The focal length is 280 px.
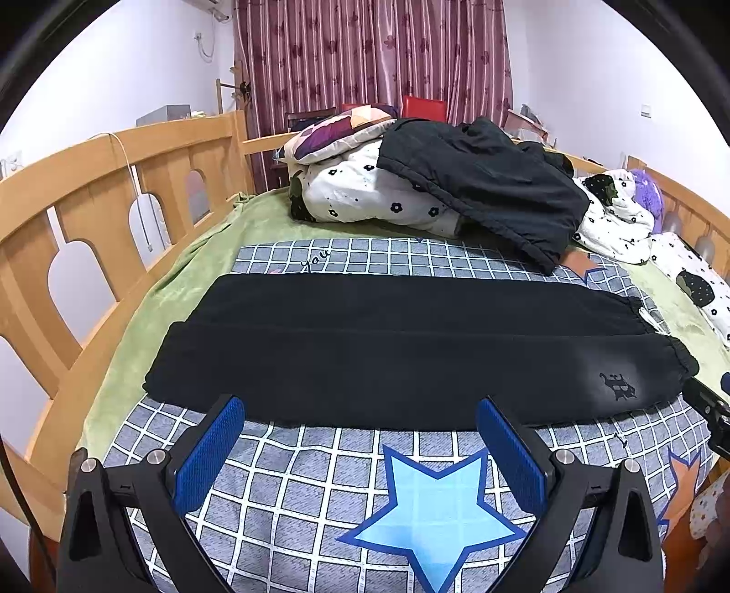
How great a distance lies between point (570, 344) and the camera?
0.326m

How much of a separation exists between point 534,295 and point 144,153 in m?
0.876

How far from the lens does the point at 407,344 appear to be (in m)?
0.355

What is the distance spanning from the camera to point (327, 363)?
0.341 meters

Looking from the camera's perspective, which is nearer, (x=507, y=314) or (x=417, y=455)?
(x=417, y=455)

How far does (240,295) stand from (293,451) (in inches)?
12.11

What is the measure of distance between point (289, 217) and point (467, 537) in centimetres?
87.4

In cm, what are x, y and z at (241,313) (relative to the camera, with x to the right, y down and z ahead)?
(-19.8, -0.7, 43.7)

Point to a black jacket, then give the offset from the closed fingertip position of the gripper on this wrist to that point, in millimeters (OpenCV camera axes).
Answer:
(493, 187), offset (284, -312, 376)

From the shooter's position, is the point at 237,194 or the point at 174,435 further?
the point at 237,194

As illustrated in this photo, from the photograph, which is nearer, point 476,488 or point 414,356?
point 476,488

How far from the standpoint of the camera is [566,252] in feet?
1.878

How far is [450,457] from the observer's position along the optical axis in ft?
0.841

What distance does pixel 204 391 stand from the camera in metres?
0.315

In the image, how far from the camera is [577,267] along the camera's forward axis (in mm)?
538

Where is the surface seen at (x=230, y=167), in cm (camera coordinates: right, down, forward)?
(-50.4, -58.2, 89.3)

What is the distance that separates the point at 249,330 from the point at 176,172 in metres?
0.559

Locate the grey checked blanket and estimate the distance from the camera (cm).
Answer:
(320,493), 23.1 cm

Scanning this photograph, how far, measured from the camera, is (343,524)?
20.5 centimetres
